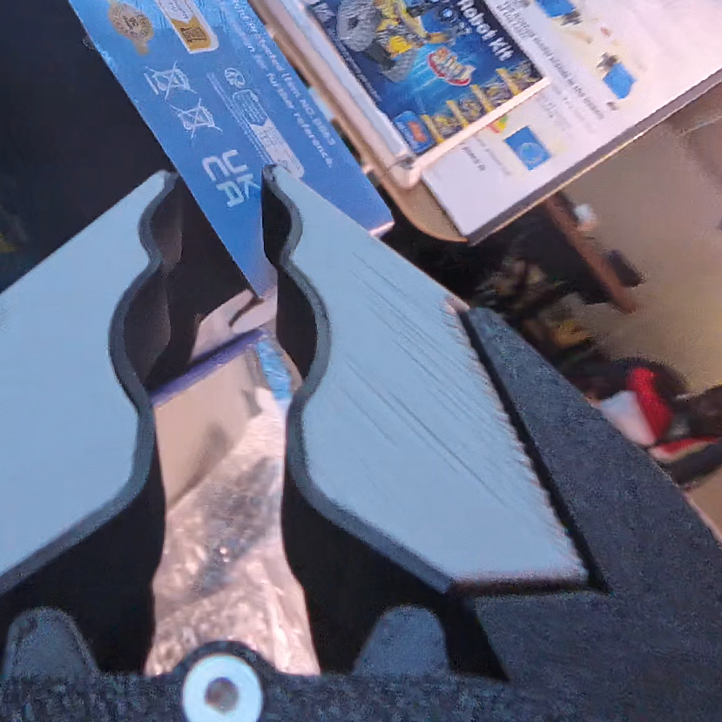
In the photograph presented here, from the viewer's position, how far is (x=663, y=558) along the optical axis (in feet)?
0.25

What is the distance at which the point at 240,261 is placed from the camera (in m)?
0.14

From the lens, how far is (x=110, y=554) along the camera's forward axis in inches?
2.74

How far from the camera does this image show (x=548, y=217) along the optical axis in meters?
1.87

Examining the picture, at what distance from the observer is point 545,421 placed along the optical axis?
3.43 inches

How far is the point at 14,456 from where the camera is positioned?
0.07m

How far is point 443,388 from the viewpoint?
89 mm
